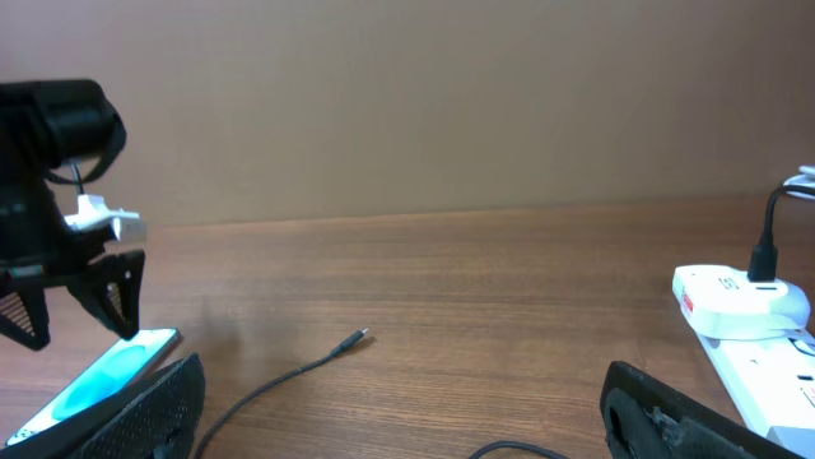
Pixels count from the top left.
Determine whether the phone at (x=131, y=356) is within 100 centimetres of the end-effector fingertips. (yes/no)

Yes.

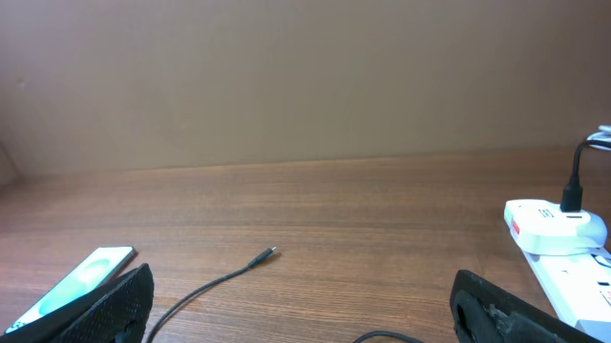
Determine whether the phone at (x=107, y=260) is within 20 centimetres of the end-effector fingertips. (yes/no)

No.

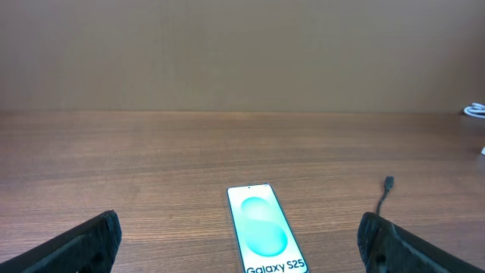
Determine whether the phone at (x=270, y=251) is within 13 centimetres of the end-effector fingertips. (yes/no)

No.

